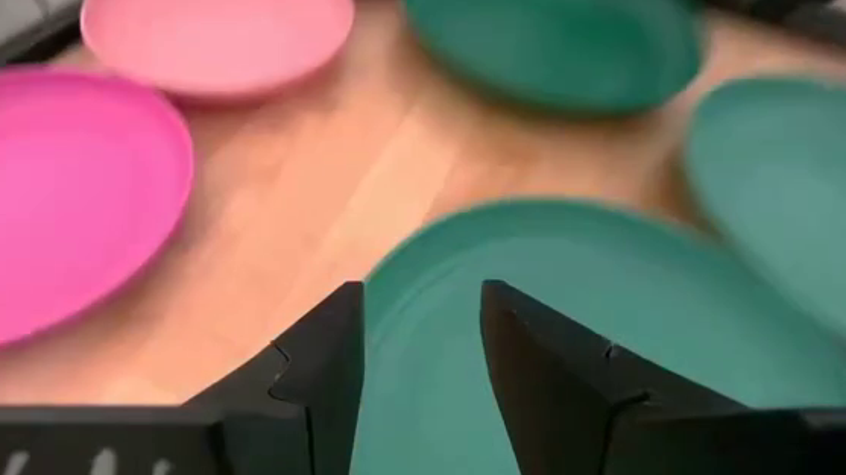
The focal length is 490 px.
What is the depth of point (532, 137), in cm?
35.8
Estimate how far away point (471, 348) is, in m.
0.248
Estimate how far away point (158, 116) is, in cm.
30.6
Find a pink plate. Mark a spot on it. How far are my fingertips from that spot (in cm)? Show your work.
Where the fingertips would meet: pixel (420, 310), depth ≈ 11.0 cm
Pink plate: pixel (213, 22), depth ≈ 40.6 cm
Forward = object depth − fingertip depth = 40.6 − 11.0 = 29.6 cm
Right of the fingertips ≈ -14.4 cm
Down from the fingertips ≈ -18.7 cm
Straight-line distance = √(forward² + right² + down²) = √(29.6² + (-14.4)² + (-18.7)²) = 37.9 cm
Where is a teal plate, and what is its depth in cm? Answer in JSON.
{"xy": [770, 150], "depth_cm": 37.5}
